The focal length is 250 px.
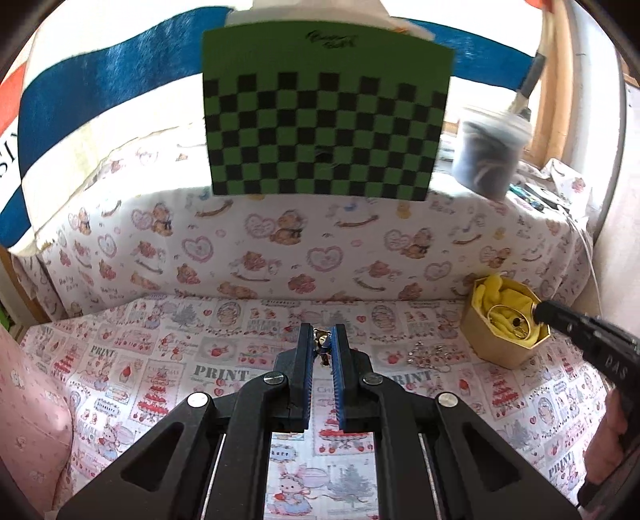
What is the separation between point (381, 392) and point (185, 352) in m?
0.211

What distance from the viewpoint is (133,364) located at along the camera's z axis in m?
0.190

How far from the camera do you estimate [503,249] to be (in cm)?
24.0

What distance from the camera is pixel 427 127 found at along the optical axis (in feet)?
0.468

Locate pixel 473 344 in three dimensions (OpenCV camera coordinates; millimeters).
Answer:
(177, 88, 230)

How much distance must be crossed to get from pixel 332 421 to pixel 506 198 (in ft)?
1.012

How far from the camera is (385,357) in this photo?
0.745ft

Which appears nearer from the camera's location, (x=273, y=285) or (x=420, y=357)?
(x=420, y=357)

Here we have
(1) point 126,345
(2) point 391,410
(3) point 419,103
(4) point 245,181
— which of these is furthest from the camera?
(1) point 126,345

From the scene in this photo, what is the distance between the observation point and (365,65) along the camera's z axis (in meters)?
0.114

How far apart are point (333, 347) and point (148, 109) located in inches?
8.83

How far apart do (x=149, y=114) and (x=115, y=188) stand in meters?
0.118

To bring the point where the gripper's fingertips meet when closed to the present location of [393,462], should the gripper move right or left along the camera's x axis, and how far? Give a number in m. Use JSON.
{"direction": "right", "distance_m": 0.017}

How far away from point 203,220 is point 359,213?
144mm

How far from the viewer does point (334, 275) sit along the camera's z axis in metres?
0.260

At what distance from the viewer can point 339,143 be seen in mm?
152

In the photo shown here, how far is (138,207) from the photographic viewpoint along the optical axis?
19.4 cm

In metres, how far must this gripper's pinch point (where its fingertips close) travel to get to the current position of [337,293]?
0.150

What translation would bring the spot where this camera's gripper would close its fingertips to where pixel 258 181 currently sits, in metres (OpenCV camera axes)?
(-0.044, -0.098, 0.039)

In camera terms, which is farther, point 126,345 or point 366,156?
point 126,345

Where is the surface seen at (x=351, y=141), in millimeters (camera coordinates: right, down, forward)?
(22, -86, 151)

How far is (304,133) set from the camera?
0.147 m

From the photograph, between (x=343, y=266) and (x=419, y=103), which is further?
(x=343, y=266)

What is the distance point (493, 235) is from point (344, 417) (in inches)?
10.39

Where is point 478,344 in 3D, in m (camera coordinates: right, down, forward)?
(0.177, 0.086, 0.221)

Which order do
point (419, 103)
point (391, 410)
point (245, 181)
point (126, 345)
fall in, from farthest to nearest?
point (126, 345), point (245, 181), point (419, 103), point (391, 410)

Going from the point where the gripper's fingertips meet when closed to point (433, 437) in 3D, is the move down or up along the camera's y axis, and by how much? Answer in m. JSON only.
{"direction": "down", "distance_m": 0.018}
